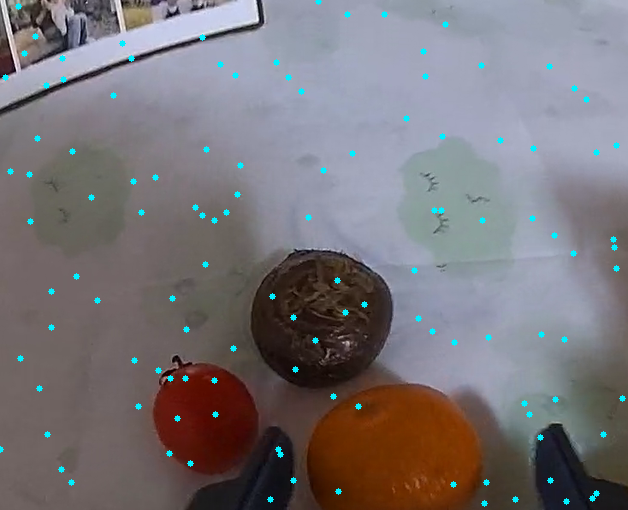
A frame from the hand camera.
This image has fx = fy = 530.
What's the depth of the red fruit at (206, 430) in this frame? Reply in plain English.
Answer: That's 0.119 metres.
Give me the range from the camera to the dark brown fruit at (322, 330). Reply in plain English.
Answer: I'd estimate 0.136 metres.
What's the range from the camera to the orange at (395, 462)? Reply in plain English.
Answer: About 0.099 metres.
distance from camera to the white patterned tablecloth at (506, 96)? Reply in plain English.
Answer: Around 0.238 metres.
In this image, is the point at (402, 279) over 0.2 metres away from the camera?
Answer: nope
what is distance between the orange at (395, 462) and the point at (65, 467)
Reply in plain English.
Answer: 0.097 metres
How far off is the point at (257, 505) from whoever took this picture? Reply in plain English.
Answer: The camera is 0.088 metres from the point at (257, 505).
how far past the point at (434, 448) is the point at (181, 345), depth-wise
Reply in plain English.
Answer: I'd say 0.056 metres.
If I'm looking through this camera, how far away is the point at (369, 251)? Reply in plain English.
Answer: Roughly 0.176 metres.
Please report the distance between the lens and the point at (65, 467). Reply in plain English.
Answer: It's about 0.131 metres away.
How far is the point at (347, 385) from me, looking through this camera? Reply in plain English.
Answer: I'd estimate 0.144 metres.
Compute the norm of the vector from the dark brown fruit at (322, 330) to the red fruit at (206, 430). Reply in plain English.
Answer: Just about 0.040 metres.
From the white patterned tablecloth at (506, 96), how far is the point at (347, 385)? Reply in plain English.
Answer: Roughly 0.170 metres.
